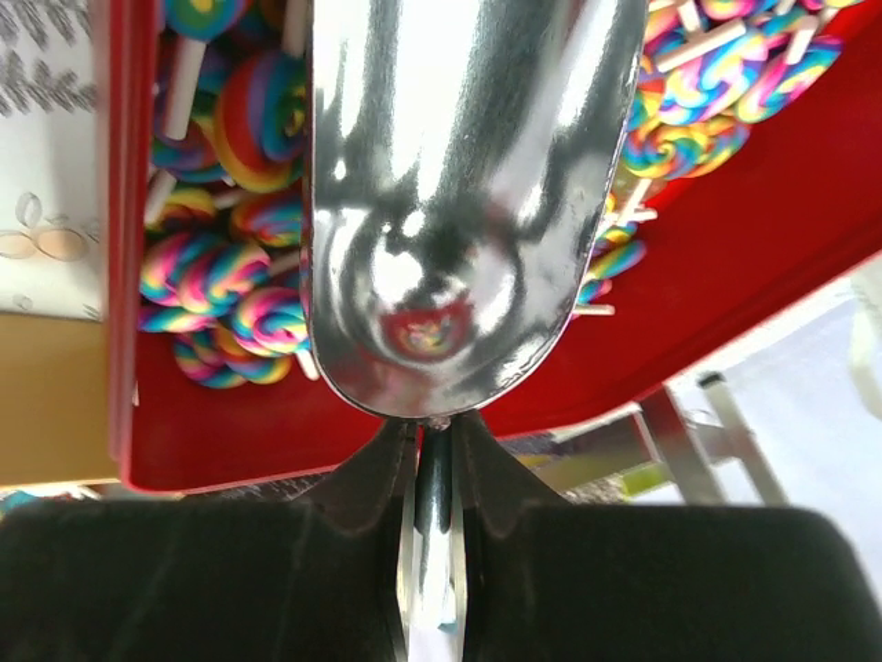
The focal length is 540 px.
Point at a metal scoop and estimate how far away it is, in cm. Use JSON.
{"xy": [470, 116], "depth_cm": 8.0}
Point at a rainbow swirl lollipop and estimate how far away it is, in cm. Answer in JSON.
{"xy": [262, 104], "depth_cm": 9.1}
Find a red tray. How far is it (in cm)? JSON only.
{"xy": [751, 235], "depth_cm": 17.6}
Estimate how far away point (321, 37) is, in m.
0.070
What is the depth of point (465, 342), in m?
0.107
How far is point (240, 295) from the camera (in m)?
0.145
